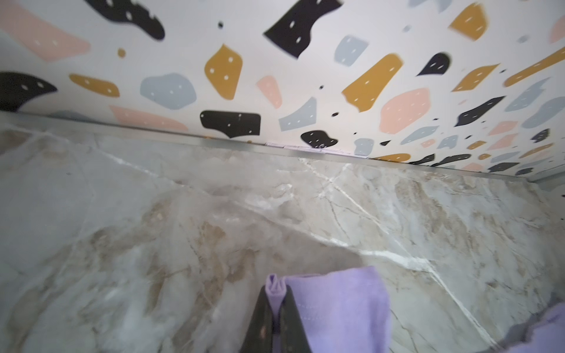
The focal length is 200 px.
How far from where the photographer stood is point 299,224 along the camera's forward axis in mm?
177

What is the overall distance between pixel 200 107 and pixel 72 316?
0.149 meters

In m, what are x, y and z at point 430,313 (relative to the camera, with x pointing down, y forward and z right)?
(0.118, 0.193, 0.149)

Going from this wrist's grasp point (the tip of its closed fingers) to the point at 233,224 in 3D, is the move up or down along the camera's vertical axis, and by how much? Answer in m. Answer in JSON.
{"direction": "up", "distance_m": 0.021}

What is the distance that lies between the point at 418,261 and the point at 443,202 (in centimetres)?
10.8

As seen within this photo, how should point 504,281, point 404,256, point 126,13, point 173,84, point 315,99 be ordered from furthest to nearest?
point 504,281 > point 404,256 > point 315,99 > point 173,84 > point 126,13

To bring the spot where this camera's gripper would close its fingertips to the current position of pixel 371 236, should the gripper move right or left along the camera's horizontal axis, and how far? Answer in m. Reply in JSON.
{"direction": "right", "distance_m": 0.095}

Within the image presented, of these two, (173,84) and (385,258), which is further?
(385,258)

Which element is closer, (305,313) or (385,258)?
(305,313)

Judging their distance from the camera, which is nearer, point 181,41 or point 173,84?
point 181,41

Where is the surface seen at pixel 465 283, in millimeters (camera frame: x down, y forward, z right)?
(106, 227, 213)

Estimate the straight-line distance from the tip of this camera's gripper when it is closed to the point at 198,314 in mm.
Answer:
66

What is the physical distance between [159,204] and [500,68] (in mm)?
320

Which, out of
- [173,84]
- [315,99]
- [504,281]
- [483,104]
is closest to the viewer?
[173,84]

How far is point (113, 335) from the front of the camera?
0.361ft

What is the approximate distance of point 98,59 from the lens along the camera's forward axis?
4.87 inches

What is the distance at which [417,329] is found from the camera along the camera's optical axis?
0.595 feet

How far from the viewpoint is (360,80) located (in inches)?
6.84

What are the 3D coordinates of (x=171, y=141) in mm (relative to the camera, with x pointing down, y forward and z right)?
(-33, 167, -91)

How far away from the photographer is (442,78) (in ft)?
0.611

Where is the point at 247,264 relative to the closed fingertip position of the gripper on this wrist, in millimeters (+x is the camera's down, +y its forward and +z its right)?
(6, 55, -23)

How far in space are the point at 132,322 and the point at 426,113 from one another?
315 millimetres

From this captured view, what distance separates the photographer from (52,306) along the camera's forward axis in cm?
10.6

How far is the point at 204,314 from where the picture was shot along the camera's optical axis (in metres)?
0.128

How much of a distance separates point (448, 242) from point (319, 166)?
7.35 inches

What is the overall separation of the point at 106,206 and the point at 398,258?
0.833ft

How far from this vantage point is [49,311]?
105mm
